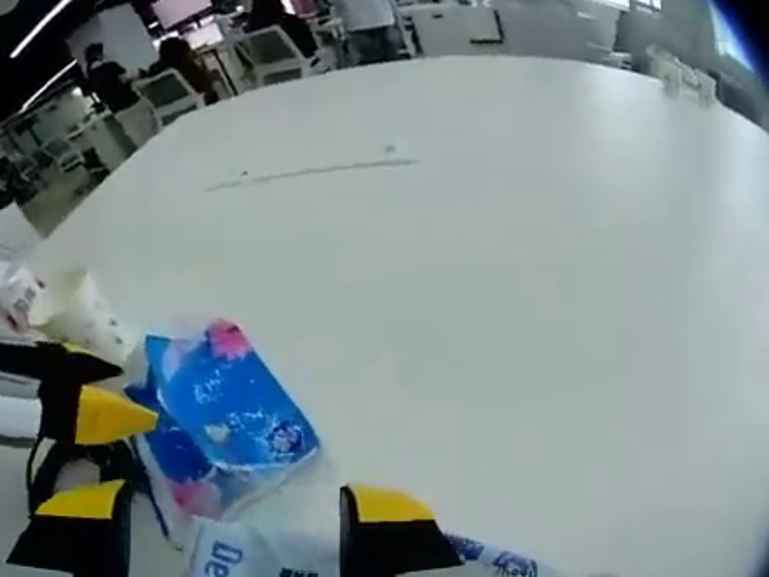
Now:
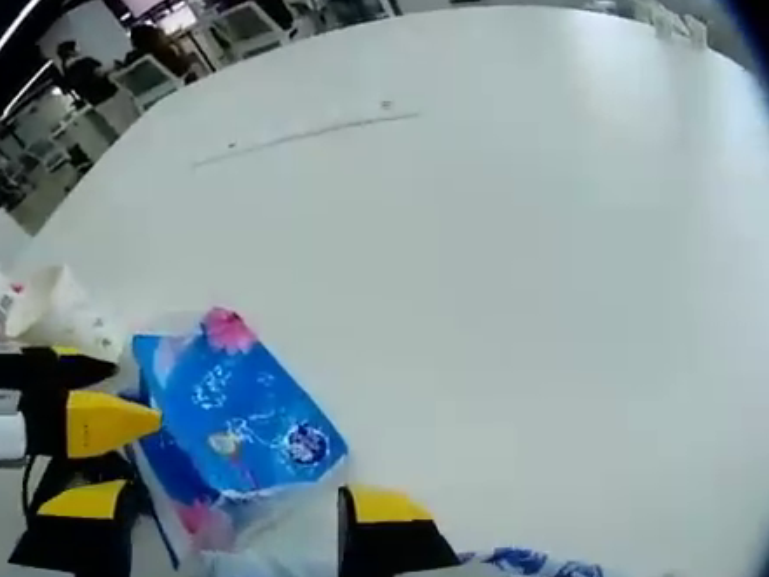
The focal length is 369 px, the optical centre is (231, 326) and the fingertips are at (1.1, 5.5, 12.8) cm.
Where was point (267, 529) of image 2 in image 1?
[253, 502]
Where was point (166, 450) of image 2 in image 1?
[166, 436]
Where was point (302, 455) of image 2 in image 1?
[282, 445]
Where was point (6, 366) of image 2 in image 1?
[26, 357]
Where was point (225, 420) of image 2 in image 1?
[220, 414]
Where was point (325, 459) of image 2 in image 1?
[300, 449]
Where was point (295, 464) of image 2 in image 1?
[275, 453]
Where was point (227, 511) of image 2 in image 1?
[217, 485]
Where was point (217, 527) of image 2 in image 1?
[207, 499]
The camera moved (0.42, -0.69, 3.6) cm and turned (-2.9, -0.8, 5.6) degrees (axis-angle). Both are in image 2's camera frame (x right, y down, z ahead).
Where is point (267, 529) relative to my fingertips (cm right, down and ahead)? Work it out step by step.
Match in image 1: (253, 502)
Lens distortion: too large to triangulate
Depth by eye: about 15.3 cm
Right of the camera: about 1.7 cm
Down from the camera: about 9.5 cm
Offset = (right, down, depth) - fingertips = (1.7, 9.5, 15.3) - (1.1, 5.5, 12.8) = (0.6, 4.0, 2.5) cm
Between the fingers? no
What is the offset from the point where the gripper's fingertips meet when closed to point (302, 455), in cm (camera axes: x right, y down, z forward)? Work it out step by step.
Match in image 1: (282, 445)
Lens distortion: small
With the camera's turn undone = (282, 445) rotated by (2.9, 0.8, -5.6) degrees = (297, 419)
Disparity in y = 419 - 455 = -36 px
Pixels from centre = 419 - 326 = 93 px
Depth = (focal length * move down - pixels from centre * move ahead) / disparity = (369 * (-0.69) - 93 * 3.6) / (-36) = (-254.61 - 334.8) / (-36) = -589.41 / (-36) = 16.4 cm
Right of the camera: about 3.4 cm
Down from the camera: about 6.0 cm
Offset = (right, down, depth) - fingertips = (3.4, 6.0, 16.4) - (1.1, 5.5, 12.8) = (2.3, 0.5, 3.6) cm
Between the fingers? no
